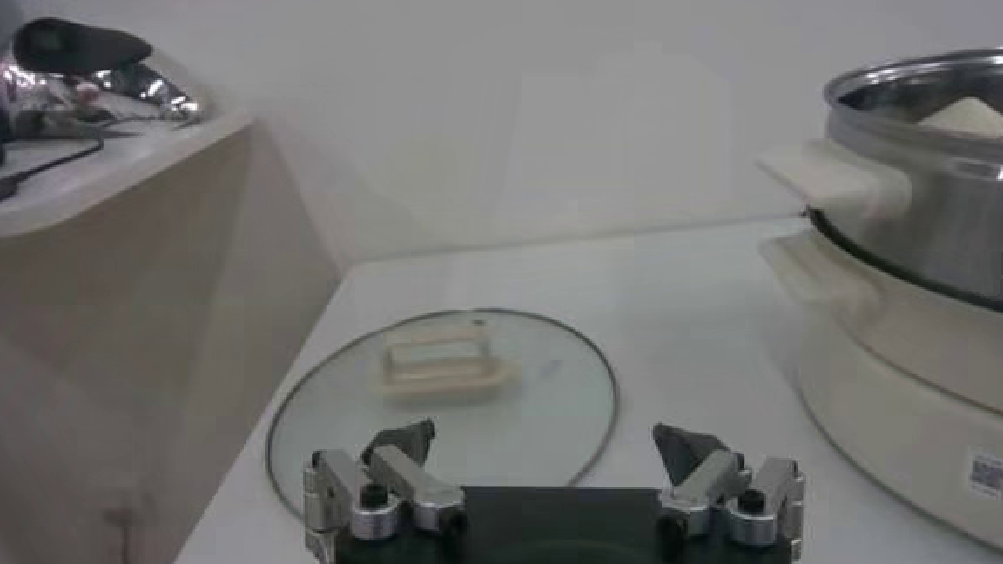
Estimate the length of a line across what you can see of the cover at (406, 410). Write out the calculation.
True span ≈ 28.4 cm
Edges: (268, 428), (615, 383)
Apparent span = sqrt((615 - 268)^2 + (428 - 383)^2) = 350 px
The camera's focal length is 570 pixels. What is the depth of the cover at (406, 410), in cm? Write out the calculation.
Depth = focal length * true span / apparent span = 570 * 28.4 / 350 = 46.3 cm
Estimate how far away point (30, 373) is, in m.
0.833
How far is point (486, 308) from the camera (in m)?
0.598
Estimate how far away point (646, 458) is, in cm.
39.7
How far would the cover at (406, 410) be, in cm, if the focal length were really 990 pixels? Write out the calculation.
Depth = focal length * true span / apparent span = 990 * 28.4 / 350 = 80.3 cm
